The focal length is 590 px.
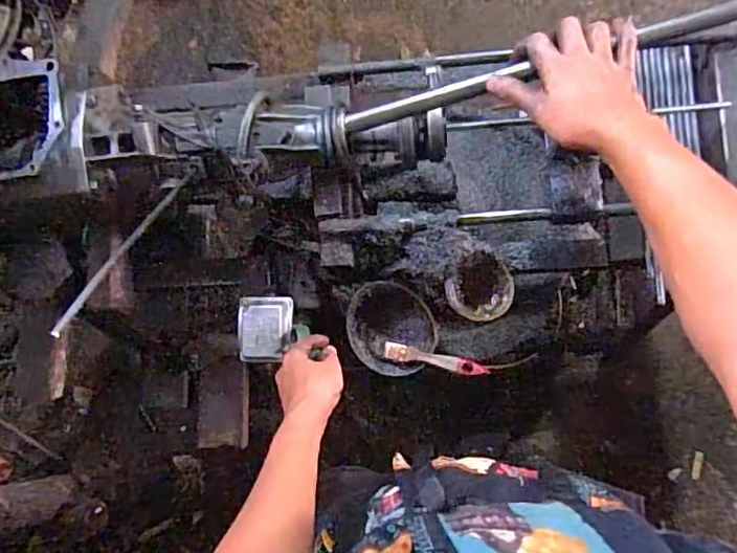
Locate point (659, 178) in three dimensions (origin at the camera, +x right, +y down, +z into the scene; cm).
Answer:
(19.7, -6.6, 40.1)

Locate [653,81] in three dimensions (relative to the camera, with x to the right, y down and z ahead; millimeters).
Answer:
(379, -260, 786)

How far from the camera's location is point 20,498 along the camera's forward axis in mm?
1355

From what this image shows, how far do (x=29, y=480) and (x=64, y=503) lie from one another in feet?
0.311

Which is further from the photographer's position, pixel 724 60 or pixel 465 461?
pixel 724 60

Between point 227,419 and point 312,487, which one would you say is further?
point 227,419

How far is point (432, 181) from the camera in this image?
0.829m

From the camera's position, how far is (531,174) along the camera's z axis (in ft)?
3.896

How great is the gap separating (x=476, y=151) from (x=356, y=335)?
598mm

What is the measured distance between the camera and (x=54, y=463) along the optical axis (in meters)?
1.428

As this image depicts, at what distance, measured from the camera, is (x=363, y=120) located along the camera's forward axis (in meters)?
0.566

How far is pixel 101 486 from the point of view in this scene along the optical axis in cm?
141.6

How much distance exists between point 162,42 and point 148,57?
6.1cm

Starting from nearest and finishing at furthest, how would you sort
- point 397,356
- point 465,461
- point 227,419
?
point 465,461, point 397,356, point 227,419

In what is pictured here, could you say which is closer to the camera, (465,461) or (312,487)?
(312,487)

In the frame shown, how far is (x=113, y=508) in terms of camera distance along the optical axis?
141.0 centimetres

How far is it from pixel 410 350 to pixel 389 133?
0.920ft

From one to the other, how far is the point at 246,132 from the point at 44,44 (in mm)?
1318

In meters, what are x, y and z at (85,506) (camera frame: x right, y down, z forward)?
(-0.669, 0.543, 1.397)

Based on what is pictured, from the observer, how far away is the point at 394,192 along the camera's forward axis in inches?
33.11

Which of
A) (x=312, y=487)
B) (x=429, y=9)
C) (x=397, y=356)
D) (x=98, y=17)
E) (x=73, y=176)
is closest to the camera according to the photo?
(x=312, y=487)

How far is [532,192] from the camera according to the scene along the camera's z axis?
116.6 centimetres

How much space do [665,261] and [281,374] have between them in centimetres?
40.2
